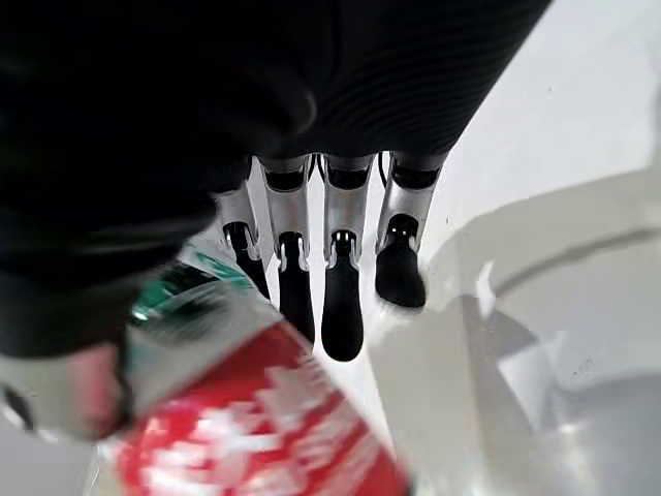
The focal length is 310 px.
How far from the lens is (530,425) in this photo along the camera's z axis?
0.13 m

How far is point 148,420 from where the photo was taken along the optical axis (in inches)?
2.81

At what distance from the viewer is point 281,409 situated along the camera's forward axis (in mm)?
74

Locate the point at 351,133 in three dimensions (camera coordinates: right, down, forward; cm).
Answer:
(0.7, -2.7, 6.7)

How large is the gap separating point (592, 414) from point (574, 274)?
5.3 cm

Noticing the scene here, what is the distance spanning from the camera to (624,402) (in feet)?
0.37

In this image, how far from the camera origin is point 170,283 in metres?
0.09

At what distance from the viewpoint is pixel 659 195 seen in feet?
0.37

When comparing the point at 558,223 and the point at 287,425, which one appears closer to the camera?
the point at 287,425

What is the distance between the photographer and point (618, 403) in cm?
11.3

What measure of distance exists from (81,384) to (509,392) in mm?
152

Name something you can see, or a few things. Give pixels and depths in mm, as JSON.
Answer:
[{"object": "red label", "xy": [258, 439], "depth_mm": 70}]

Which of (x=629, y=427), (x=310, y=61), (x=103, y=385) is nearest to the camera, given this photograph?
(x=310, y=61)

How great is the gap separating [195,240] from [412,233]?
0.07m

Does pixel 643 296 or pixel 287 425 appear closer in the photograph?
pixel 287 425

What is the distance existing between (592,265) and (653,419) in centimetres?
5.7

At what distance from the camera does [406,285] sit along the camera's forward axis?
11.4 centimetres

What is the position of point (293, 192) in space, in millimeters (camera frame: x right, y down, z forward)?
(-11, -28, 128)
